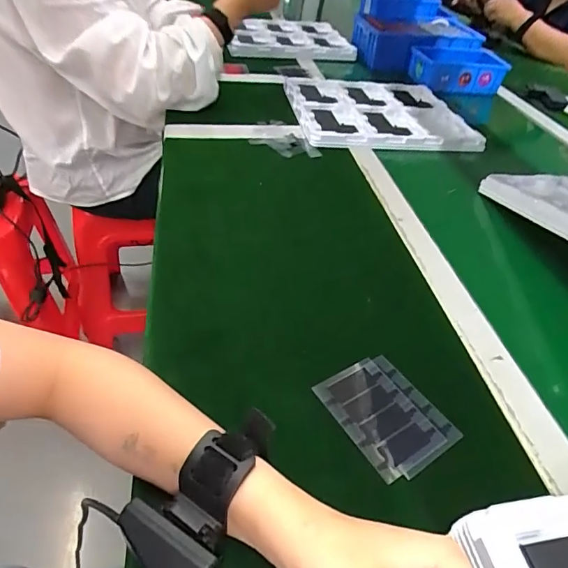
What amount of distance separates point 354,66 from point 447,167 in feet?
2.406

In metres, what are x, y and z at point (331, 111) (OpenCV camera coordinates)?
(0.089, -0.328, 0.826)

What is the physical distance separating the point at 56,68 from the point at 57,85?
39mm

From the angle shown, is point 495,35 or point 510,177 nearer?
point 510,177

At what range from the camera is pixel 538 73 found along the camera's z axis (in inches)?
45.86

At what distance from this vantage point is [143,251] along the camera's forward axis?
1543mm

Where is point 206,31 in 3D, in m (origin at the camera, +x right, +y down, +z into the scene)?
(-0.172, -0.557, 0.962)

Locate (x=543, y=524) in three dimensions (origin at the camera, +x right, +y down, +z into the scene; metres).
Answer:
(0.151, 0.140, 0.253)

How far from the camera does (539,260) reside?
0.622 m

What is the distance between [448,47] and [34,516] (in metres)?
1.498

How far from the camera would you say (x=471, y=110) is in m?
1.039

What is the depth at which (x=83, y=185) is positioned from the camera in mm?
918

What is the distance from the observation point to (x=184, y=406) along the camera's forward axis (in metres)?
0.291

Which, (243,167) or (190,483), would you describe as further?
(243,167)

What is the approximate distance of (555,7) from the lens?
1.487 metres

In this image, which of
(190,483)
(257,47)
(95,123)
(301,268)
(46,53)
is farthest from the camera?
(257,47)

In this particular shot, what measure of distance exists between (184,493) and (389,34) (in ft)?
4.217

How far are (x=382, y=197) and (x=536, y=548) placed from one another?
45.7 cm

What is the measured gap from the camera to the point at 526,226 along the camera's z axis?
2.064ft

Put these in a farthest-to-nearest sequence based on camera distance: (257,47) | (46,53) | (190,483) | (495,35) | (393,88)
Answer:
(495,35), (257,47), (393,88), (46,53), (190,483)

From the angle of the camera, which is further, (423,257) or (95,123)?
(95,123)

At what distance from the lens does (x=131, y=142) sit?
91.7cm

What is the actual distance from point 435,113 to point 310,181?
1.240ft
